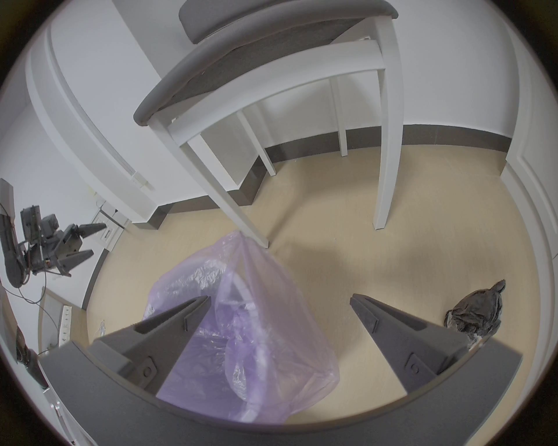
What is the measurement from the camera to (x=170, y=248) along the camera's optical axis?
0.68m

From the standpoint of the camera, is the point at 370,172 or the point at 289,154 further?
the point at 289,154

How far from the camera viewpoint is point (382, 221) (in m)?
0.33

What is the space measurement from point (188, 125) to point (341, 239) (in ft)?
1.34

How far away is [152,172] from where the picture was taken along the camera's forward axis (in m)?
0.59

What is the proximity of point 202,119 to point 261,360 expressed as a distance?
0.28m

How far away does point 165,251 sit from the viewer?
691 millimetres

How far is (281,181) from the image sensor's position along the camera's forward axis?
0.63 meters

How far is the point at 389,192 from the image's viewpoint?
253 millimetres

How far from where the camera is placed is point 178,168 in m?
0.53

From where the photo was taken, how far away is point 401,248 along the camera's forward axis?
0.30 metres

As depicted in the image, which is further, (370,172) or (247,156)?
(247,156)

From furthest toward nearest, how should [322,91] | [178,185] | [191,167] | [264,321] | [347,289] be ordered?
[178,185]
[322,91]
[347,289]
[191,167]
[264,321]

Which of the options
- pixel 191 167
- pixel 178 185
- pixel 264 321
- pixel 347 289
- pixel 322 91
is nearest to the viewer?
pixel 264 321

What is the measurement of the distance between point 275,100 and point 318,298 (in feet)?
2.25

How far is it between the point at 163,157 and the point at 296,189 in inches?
22.07

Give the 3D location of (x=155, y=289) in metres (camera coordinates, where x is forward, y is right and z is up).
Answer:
(0.186, -0.199, -0.107)

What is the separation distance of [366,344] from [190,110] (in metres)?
0.51

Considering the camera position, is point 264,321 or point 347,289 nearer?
point 264,321

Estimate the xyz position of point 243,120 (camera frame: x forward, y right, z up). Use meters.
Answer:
(0.471, -0.125, 0.371)

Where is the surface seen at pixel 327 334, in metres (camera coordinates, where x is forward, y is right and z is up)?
(0.266, 0.105, -0.236)

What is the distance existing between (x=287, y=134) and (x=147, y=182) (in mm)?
816

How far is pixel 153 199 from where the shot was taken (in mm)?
829
